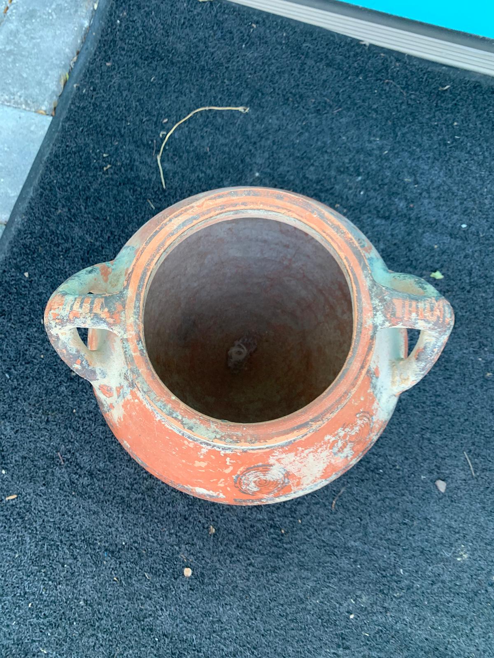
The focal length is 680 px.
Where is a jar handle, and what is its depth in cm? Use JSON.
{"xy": [87, 314], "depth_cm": 51.1}
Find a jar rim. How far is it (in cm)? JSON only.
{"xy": [228, 211], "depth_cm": 54.3}
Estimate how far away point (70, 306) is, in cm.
50.9
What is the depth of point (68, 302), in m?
0.510
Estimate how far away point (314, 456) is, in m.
0.546
